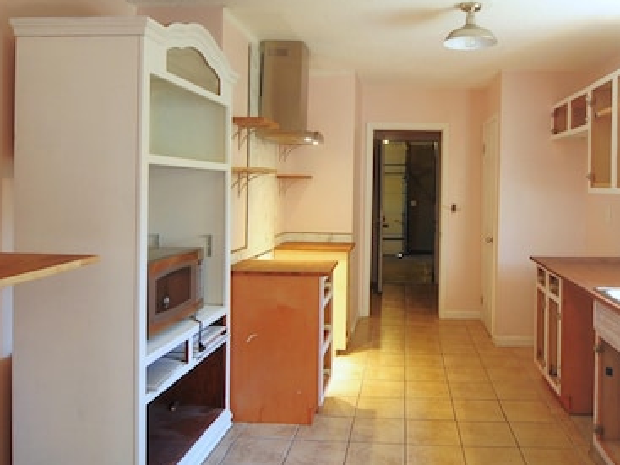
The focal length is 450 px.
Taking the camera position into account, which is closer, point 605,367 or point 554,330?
point 605,367

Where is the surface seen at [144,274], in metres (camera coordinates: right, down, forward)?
(-0.62, 0.15, 1.92)

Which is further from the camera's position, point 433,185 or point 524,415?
point 433,185

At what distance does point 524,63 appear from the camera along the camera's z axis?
3.41 m

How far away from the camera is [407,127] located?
4.51 metres

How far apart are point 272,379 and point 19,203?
160 cm

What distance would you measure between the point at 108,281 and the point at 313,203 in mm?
2525

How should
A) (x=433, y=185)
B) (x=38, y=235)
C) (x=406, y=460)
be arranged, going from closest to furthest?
(x=38, y=235)
(x=406, y=460)
(x=433, y=185)

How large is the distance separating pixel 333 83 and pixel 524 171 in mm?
1942

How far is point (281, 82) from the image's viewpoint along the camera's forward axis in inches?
130

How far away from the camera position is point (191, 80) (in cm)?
234

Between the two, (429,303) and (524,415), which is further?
(429,303)

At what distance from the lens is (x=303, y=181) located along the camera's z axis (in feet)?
14.0

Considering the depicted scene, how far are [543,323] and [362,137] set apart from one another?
101 inches

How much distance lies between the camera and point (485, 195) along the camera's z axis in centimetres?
431

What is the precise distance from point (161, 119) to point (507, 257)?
297 centimetres

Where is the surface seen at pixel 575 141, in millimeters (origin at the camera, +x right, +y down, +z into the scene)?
(2328, -794, 3518)

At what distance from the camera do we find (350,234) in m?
4.21

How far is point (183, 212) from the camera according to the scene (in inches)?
105

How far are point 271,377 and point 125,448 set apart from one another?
0.99m

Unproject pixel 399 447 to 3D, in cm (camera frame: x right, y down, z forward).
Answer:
(51, 115, 252)

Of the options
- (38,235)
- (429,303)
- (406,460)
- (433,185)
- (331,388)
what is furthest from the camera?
(433,185)

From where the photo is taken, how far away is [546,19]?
8.05 ft
